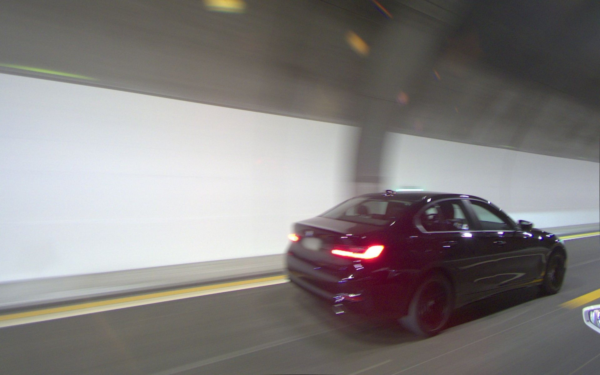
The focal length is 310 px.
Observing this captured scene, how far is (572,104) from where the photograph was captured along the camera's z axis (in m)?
12.1

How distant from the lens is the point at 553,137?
12.8 m

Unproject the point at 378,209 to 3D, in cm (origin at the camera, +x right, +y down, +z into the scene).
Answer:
(82, 21, 331)

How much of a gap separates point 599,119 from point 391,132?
12024 mm

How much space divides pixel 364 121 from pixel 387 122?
810 millimetres

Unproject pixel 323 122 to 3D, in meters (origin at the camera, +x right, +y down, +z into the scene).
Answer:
(0.51, -1.56, 7.44)

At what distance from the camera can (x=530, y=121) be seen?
38.0 feet

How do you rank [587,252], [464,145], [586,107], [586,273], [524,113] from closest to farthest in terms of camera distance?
[586,273] → [587,252] → [464,145] → [524,113] → [586,107]

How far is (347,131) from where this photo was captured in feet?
25.9

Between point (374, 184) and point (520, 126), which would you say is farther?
point (520, 126)

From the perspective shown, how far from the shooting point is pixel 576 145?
1416 centimetres

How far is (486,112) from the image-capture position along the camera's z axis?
1016 centimetres

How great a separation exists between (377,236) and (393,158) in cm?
623

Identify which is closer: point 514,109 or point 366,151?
point 366,151

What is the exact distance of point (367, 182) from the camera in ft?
28.0

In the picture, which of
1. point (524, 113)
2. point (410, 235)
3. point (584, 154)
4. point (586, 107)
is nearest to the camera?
point (410, 235)

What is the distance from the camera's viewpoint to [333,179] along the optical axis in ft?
26.0

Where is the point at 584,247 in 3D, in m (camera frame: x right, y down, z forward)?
(7.79, 1.53, 8.50)

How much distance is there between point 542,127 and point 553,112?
0.62 metres

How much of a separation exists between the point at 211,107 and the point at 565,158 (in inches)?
638

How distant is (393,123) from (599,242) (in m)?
7.40

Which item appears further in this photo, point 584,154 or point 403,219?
point 584,154

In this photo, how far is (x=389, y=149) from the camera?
8737 millimetres
